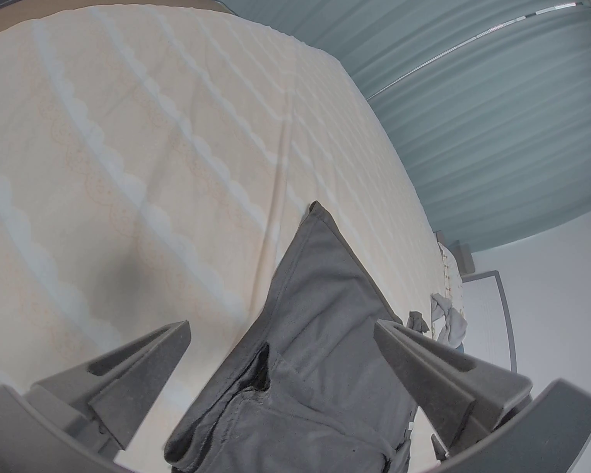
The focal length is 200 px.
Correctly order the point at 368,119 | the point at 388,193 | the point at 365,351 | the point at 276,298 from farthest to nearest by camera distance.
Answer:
the point at 368,119 > the point at 388,193 > the point at 365,351 > the point at 276,298

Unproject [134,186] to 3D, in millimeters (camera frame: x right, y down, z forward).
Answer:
(-113, -34, 112)

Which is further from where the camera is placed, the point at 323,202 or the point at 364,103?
the point at 364,103

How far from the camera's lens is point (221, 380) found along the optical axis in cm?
12.0

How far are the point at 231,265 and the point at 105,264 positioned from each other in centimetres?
9.1

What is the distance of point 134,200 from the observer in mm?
111

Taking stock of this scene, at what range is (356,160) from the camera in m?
0.458

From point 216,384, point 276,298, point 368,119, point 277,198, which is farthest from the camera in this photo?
point 368,119

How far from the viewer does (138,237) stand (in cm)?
10.8

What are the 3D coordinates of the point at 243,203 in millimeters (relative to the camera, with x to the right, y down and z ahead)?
(-49, -31, 182)

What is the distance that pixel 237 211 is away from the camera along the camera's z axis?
17.6 centimetres

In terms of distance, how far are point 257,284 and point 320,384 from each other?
129mm

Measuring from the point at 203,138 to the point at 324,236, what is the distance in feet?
0.580

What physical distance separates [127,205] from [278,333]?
0.512 feet

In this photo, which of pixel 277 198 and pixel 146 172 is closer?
pixel 146 172

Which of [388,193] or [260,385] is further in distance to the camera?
[388,193]

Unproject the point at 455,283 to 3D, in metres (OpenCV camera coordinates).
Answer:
(1.067, 0.318, 1.125)

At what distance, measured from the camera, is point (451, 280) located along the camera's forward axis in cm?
115.8

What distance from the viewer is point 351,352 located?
232mm

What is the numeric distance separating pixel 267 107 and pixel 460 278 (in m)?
1.855

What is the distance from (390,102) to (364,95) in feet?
0.613

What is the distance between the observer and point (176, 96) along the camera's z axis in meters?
0.152

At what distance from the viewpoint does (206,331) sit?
0.417 ft
